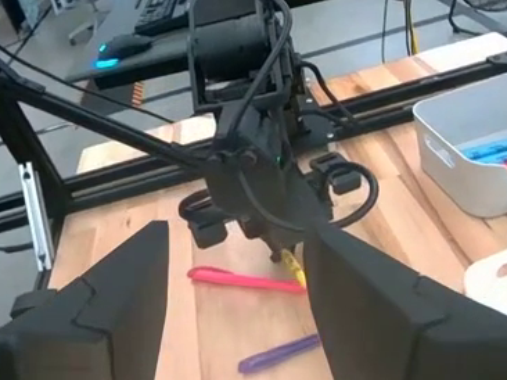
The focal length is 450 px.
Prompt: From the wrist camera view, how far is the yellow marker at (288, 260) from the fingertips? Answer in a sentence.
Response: Right now, the yellow marker at (288, 260) is 40.9 centimeters from the gripper tips.

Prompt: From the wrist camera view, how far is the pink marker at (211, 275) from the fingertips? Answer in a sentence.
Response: Right now, the pink marker at (211, 275) is 41.9 centimeters from the gripper tips.

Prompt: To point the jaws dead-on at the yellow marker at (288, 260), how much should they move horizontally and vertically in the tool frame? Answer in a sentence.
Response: To center the yellow marker at (288, 260) on the tool axis, the gripper moves 9.1 centimeters right and 22.2 centimeters down.

